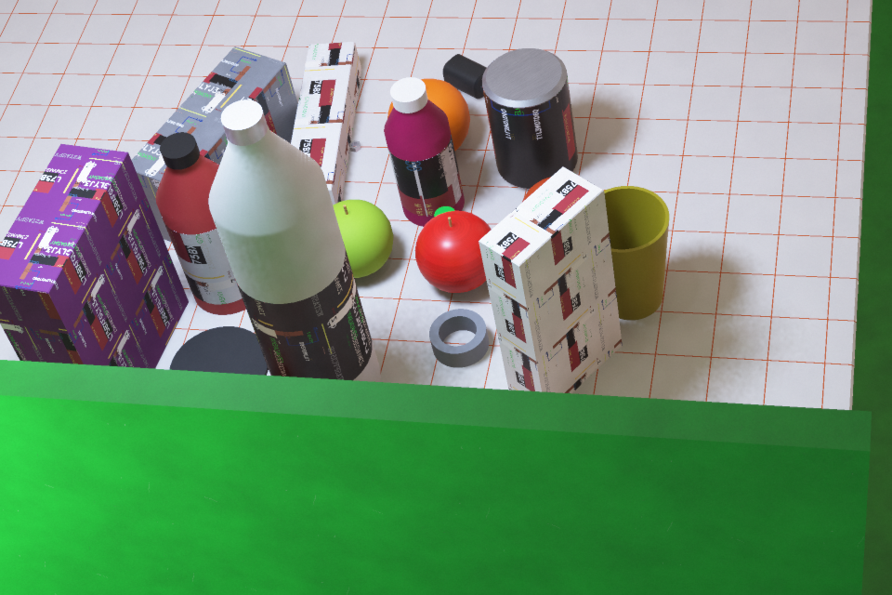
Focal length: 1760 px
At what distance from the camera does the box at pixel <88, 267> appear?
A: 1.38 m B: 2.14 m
A
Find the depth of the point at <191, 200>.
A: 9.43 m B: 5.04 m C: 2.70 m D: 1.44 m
D
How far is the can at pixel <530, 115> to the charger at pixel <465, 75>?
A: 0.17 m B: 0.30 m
A
